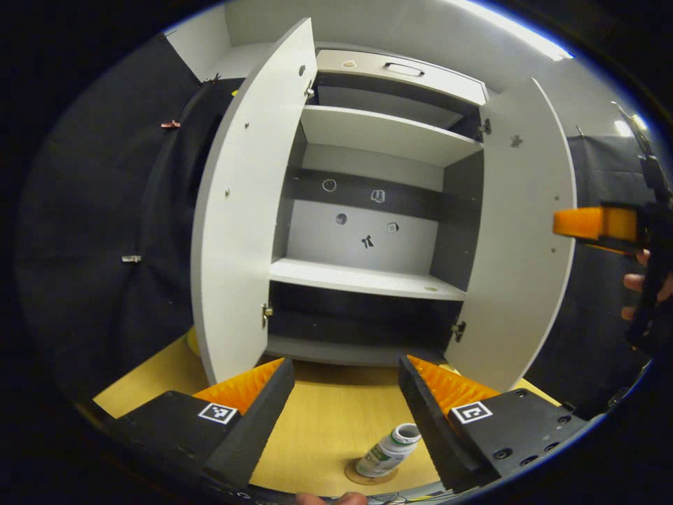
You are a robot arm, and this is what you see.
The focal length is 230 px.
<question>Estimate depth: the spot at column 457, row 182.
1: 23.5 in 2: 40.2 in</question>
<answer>1</answer>
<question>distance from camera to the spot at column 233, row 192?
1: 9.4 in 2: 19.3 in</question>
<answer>1</answer>
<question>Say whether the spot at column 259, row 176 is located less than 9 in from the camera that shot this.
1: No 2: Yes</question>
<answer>1</answer>
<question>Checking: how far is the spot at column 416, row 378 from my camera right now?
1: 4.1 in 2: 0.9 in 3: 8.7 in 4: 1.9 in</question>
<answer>1</answer>
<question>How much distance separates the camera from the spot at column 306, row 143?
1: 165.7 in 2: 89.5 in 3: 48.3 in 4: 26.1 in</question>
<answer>4</answer>
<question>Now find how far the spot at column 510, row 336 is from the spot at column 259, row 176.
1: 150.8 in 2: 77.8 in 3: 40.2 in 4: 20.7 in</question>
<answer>4</answer>
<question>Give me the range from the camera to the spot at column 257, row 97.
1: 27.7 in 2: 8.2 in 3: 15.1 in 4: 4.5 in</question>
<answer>2</answer>
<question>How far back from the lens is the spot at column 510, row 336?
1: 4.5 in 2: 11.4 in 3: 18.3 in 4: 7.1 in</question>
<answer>2</answer>
